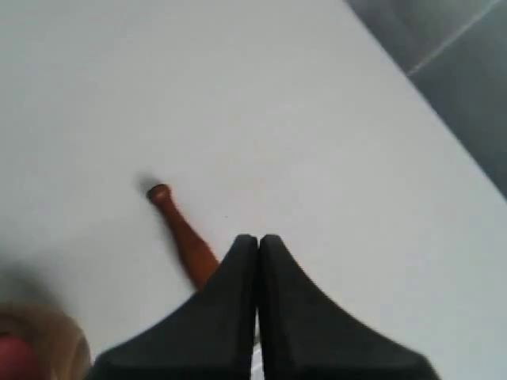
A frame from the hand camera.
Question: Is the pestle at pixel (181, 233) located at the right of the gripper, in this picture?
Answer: no

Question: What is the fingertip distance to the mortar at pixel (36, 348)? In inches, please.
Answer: 7.8

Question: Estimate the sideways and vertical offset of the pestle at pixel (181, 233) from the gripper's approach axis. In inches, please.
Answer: 2.7 to the left, 4.5 down

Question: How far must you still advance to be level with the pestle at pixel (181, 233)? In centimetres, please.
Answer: 23.8

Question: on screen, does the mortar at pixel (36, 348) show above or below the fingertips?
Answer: below

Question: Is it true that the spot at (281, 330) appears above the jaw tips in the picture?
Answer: no

